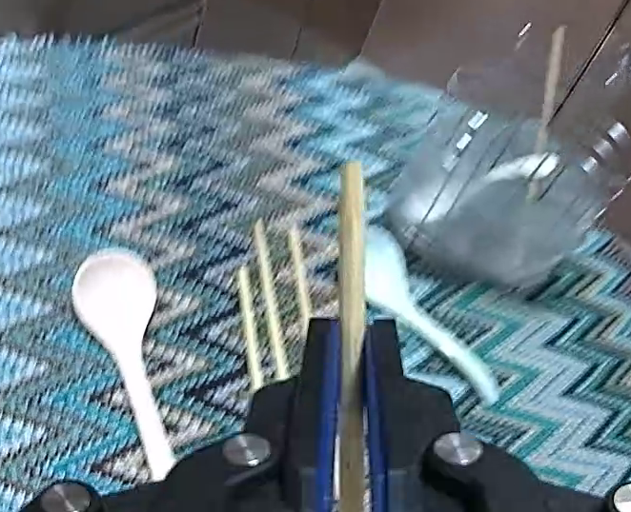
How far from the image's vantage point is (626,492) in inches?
2.81

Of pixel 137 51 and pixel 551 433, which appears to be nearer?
pixel 551 433

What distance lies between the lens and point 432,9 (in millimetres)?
1112

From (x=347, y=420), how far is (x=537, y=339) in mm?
340

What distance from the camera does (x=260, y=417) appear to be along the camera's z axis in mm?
97

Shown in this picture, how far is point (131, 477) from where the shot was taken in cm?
28.7

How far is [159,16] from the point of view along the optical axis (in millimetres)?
621

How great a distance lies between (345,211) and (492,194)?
0.898 ft

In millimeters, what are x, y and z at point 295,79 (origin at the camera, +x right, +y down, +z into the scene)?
(-20, -161, 519)

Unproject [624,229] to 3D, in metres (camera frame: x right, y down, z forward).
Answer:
(0.677, -0.043, 1.159)

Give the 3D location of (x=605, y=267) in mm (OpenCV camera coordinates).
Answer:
(263, 17, 488)

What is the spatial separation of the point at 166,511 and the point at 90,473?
0.245 m

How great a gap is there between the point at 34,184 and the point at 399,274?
0.266m

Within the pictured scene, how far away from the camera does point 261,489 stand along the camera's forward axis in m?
0.083

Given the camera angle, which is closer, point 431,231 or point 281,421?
point 281,421

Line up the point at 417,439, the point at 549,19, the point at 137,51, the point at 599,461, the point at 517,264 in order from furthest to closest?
the point at 549,19
the point at 137,51
the point at 517,264
the point at 599,461
the point at 417,439

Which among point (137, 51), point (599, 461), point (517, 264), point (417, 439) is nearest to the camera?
point (417, 439)

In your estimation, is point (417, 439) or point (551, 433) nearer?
point (417, 439)

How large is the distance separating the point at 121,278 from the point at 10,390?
0.096 m

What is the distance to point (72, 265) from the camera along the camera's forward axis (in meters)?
0.351

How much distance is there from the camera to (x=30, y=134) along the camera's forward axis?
0.402 m

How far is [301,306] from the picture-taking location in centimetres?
37.9

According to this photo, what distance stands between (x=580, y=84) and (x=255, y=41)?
639mm
